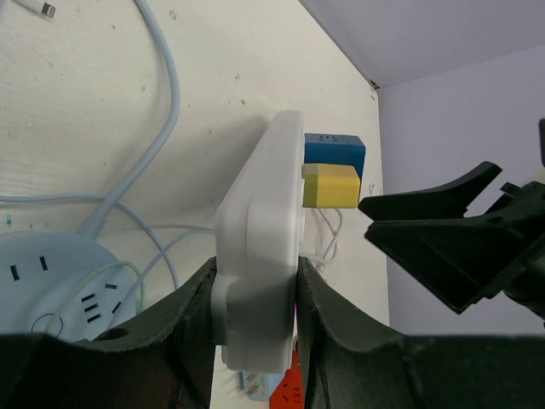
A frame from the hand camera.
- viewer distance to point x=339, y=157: 12.3 in.
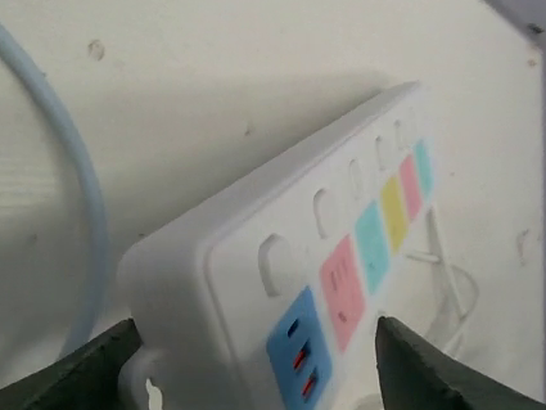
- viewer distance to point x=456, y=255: 18.1 in.
